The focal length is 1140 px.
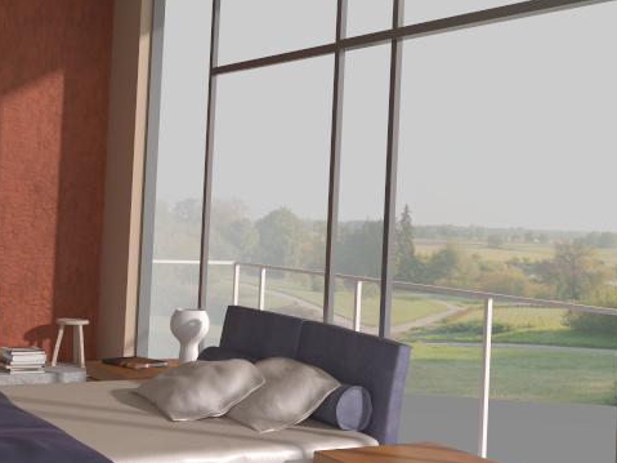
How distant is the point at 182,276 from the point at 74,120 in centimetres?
1724

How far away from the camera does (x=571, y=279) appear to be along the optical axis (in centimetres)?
2446

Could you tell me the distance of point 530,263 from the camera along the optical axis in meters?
24.6

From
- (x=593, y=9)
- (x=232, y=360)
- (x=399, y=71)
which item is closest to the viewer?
(x=232, y=360)

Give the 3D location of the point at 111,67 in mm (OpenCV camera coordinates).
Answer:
(-1534, -1279, 8952)

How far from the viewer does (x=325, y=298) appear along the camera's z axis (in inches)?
244

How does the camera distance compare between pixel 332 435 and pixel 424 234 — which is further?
pixel 424 234

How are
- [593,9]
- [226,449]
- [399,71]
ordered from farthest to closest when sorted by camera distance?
[593,9], [399,71], [226,449]

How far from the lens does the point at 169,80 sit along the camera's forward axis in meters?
26.0

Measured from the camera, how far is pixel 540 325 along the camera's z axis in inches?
967

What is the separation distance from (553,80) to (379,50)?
3.87 meters

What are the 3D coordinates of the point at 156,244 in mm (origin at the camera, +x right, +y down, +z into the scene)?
(-3418, 281, 26025)

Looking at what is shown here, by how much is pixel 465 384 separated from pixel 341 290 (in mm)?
3385

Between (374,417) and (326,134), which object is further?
(326,134)

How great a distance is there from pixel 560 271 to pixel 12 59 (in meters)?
17.8

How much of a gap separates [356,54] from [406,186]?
3132 millimetres

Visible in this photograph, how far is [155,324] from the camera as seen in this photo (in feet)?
85.5

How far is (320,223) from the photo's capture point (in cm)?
2539

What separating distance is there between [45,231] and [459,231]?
16948 millimetres

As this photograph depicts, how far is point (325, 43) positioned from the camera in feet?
83.1

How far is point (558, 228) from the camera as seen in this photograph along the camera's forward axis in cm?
2449

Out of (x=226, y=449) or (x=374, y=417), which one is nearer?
(x=226, y=449)

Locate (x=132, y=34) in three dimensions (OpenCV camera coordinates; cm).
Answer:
(-132, -148, 859)
